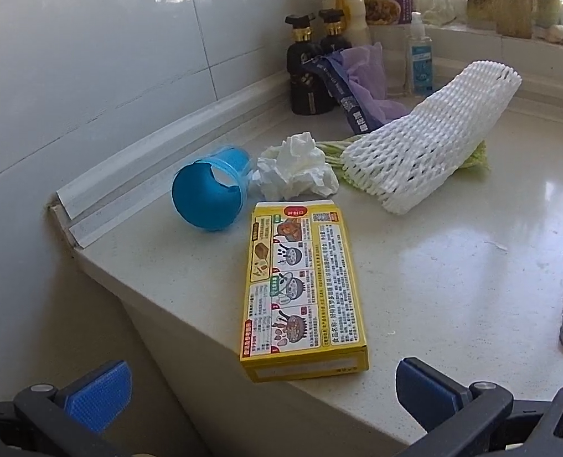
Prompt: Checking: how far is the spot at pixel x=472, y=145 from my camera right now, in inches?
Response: 14 inches

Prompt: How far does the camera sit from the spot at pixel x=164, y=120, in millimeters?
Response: 466 millimeters

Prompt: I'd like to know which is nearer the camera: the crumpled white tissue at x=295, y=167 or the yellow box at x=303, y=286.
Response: the yellow box

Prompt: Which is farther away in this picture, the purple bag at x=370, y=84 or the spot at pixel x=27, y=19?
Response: the purple bag at x=370, y=84

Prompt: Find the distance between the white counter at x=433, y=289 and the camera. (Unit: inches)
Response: 11 inches

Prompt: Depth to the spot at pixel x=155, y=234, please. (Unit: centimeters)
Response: 39 centimeters

